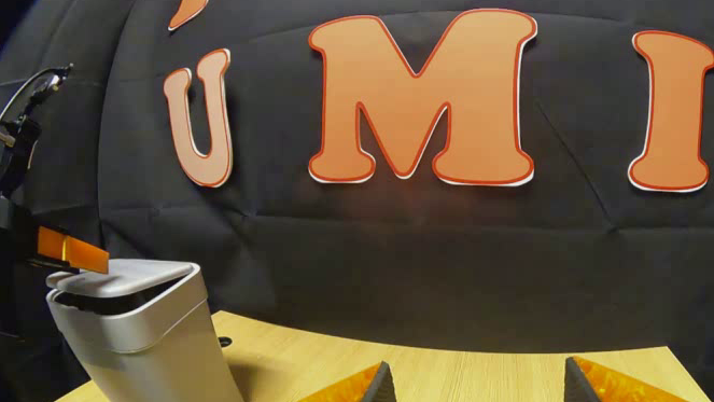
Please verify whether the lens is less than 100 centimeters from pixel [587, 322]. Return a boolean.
true
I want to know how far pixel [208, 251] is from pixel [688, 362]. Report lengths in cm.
109.2 centimeters
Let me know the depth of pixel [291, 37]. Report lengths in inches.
21.8 inches
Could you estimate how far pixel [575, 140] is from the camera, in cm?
40.3 centimeters
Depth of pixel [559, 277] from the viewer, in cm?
46.2 centimeters
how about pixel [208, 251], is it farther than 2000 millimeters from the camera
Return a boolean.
false
